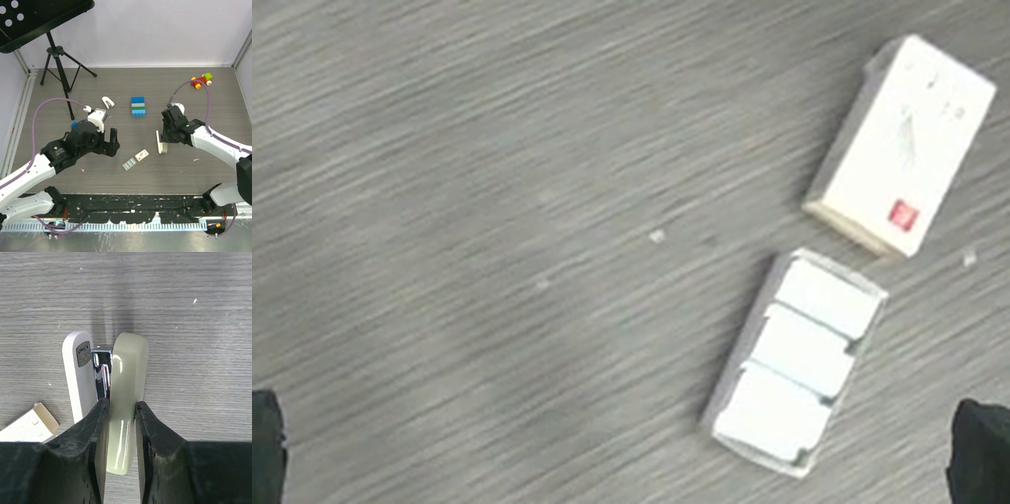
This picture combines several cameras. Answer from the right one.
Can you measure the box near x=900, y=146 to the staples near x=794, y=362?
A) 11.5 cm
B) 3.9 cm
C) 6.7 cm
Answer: C
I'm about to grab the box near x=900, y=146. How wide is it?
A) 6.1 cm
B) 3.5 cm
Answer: B
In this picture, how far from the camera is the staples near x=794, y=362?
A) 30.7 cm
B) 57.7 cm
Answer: A
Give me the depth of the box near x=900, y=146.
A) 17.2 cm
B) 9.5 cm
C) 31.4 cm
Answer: C
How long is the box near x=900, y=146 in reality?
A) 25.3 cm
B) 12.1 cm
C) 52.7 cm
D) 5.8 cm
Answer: D
